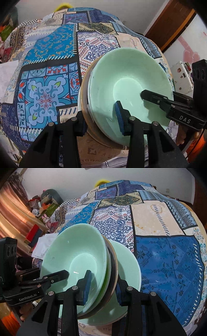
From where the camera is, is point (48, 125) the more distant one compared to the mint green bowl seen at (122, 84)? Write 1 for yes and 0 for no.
0
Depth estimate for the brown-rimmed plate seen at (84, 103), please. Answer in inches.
3.3
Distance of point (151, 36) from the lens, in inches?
63.0
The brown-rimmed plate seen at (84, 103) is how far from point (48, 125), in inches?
1.9
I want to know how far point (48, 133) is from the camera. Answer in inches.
1.9
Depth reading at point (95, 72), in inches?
3.7
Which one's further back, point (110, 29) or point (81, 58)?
point (110, 29)
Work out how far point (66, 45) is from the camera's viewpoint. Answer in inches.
9.3
